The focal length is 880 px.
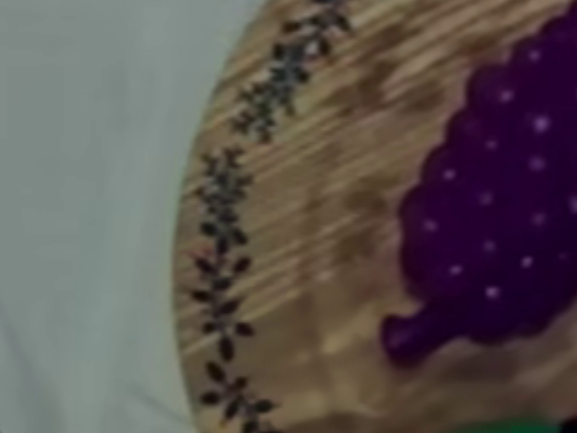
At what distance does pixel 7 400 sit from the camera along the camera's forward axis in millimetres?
387

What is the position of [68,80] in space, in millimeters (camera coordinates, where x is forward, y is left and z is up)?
(391, 101, 64)

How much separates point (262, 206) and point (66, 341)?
11.3 centimetres

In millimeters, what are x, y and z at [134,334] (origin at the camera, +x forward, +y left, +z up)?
(365, 66, -50)

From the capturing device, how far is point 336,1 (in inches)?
13.20

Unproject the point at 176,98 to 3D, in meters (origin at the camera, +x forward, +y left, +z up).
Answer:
(0.370, 0.047, 0.051)

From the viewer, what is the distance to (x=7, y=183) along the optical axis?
0.398 meters

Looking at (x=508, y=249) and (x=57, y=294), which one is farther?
(x=57, y=294)

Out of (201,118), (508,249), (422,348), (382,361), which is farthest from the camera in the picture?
(201,118)

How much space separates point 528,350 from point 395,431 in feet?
0.191

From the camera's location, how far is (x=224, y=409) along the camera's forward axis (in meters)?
0.336

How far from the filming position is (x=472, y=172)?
0.879 feet

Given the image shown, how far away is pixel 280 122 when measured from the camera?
341 mm

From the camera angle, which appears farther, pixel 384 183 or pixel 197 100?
pixel 197 100

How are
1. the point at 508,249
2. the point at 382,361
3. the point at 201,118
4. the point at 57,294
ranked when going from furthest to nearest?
the point at 57,294 → the point at 201,118 → the point at 382,361 → the point at 508,249

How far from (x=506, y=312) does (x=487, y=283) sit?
0.041ft

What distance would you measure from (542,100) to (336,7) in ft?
0.335

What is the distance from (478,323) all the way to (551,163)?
0.056 metres

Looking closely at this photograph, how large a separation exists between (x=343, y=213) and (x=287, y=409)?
0.078 m

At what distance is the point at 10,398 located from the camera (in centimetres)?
38.7

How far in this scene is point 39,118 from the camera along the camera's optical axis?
1.297ft

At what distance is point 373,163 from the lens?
33.2 cm
